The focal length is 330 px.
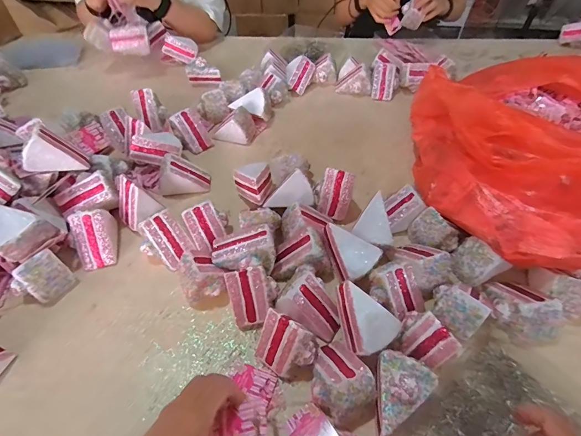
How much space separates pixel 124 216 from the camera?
570 mm

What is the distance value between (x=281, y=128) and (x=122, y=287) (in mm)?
504

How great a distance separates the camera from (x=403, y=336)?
429 millimetres

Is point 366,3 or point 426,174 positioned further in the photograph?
point 366,3

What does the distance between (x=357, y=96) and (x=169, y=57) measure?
1.967 feet

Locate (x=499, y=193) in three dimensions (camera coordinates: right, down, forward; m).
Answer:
(0.304, -0.036, 0.485)

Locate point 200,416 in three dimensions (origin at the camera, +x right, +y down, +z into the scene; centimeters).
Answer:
(-8.7, 19.1, 32.0)

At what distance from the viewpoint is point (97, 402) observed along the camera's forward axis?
1.384 ft

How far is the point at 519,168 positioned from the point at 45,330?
72.9 centimetres

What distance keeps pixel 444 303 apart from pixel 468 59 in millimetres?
940

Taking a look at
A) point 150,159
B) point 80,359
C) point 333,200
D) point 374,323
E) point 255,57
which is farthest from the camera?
point 255,57

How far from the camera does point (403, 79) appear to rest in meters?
0.895

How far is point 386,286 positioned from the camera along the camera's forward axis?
457 millimetres

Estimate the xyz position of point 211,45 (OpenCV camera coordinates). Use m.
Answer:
(-0.275, -0.603, 1.163)

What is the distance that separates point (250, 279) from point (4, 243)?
14.05 inches

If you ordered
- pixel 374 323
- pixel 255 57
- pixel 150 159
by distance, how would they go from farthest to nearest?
pixel 255 57 → pixel 150 159 → pixel 374 323

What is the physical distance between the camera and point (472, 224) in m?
0.495

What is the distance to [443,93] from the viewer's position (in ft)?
1.918

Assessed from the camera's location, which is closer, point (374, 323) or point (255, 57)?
point (374, 323)

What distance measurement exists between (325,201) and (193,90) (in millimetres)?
582

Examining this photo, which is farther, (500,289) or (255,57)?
(255,57)

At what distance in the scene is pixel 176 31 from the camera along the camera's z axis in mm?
1058

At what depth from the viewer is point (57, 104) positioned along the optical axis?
37.02 inches
